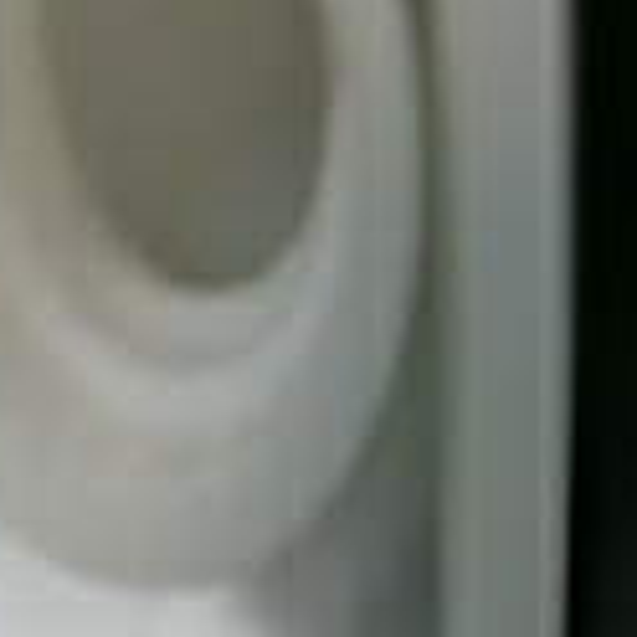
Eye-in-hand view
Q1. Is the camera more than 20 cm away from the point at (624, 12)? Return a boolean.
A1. False

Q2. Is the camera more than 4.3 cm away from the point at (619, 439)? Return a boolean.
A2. True

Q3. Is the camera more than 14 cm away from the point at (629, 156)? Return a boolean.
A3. False

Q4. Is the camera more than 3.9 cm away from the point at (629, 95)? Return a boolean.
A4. True

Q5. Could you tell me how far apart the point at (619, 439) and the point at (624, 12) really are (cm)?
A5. Approximately 2.8 cm

